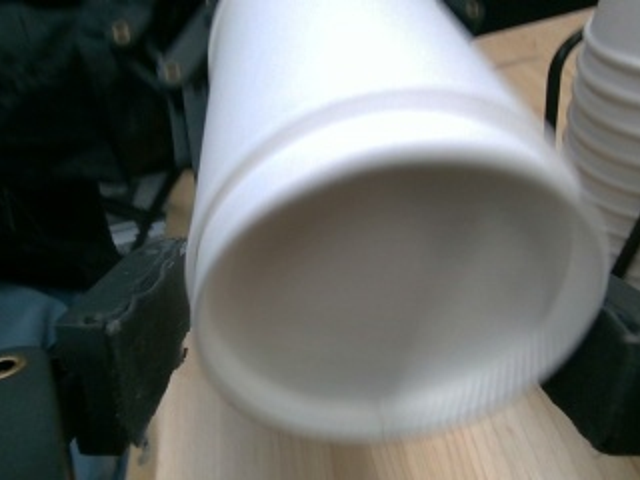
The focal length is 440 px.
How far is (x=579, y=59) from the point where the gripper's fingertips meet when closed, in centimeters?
16.8

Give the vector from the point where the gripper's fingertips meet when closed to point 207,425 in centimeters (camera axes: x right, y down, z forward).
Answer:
(-7.2, 10.1, 13.9)

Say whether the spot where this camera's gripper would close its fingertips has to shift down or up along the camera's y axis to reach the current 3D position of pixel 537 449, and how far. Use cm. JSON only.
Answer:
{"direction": "down", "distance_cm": 9.5}

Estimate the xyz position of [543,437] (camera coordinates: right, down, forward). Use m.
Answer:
(0.110, 0.097, 0.215)

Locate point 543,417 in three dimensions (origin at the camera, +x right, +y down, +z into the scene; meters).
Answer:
(0.113, 0.090, 0.221)

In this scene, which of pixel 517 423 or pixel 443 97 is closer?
pixel 443 97

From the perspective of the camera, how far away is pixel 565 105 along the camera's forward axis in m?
0.387

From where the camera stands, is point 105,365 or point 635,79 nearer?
point 105,365

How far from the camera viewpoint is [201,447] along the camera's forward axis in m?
0.243

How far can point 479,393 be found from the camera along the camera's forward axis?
0.254 ft

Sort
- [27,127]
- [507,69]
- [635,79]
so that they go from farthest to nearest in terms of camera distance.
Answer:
[507,69] → [27,127] → [635,79]

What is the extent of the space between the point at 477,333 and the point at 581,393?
0.021 metres

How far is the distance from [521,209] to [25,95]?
0.319 metres

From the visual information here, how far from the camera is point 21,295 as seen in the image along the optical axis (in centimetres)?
27.9

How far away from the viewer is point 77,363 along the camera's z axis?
0.213ft

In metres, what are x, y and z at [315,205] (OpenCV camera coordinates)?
(-0.001, -0.005, 0.059)

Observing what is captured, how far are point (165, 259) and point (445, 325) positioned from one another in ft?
0.176

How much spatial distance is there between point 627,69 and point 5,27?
1.104 feet

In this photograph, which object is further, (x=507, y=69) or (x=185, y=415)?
(x=507, y=69)

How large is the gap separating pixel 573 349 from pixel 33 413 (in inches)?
3.30

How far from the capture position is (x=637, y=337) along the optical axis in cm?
6.6

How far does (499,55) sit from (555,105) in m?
0.280

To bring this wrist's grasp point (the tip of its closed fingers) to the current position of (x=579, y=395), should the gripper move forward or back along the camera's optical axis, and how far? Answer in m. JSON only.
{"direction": "back", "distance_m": 0.036}

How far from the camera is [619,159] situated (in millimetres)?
197

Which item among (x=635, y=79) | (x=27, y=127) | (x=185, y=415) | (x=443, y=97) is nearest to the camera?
(x=443, y=97)

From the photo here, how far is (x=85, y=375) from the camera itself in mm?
65

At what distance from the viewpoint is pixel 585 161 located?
0.215 m
